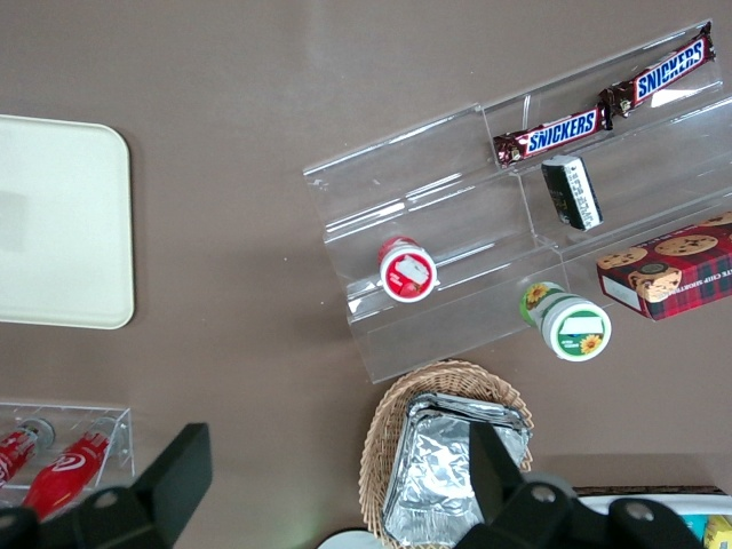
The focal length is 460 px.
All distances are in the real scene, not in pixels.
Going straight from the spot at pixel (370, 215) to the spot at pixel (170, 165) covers 251 mm.
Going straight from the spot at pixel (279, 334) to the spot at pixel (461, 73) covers 402 mm.
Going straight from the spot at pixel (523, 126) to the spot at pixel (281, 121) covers 294 mm.
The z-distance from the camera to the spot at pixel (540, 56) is 540 mm.
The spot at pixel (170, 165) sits 558 mm from the camera.
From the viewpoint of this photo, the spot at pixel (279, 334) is 615 mm away.
